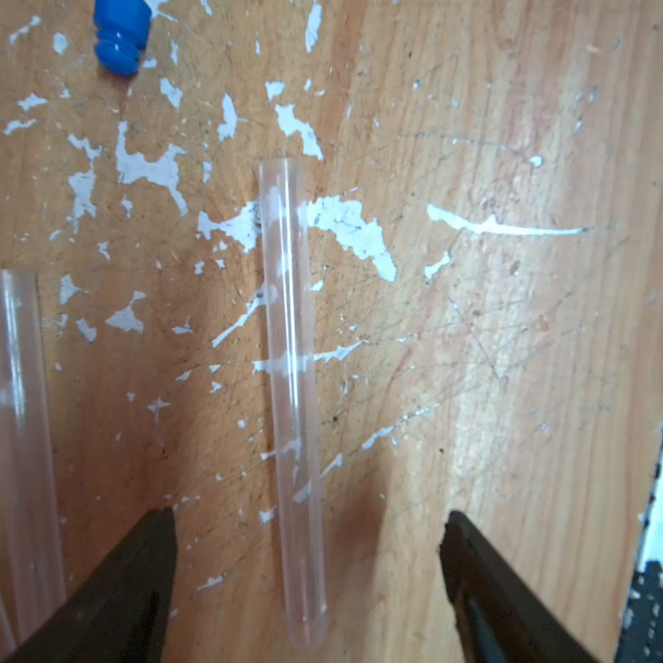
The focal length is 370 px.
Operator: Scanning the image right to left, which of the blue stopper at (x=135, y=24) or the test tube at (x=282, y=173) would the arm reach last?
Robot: The blue stopper
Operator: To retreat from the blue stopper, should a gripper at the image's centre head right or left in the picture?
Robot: Right
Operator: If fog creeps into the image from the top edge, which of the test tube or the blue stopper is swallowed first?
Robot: The blue stopper
